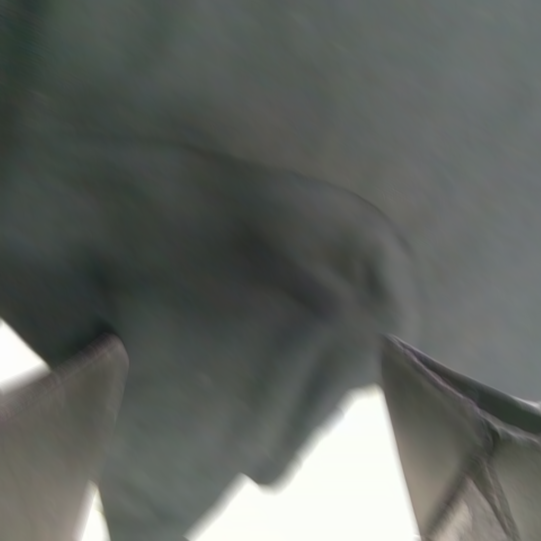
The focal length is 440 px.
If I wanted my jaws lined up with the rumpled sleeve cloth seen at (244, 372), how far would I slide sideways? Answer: Left by 0.3 centimeters.
